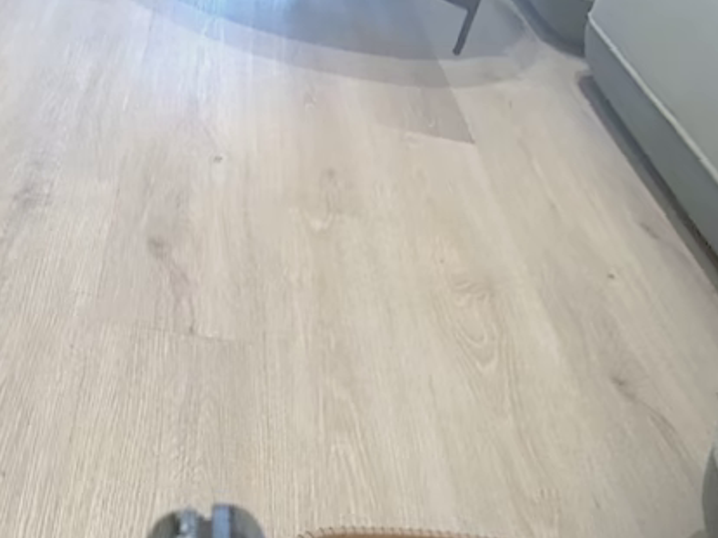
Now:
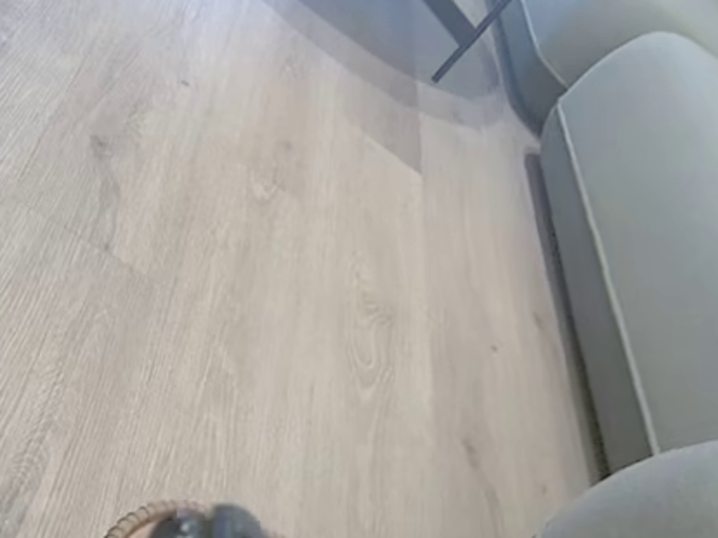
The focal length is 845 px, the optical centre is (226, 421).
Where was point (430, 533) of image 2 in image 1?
[607, 480]
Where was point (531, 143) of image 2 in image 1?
[578, 66]
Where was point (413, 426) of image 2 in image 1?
[551, 382]
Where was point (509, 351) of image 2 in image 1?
[628, 273]
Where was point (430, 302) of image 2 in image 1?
[527, 258]
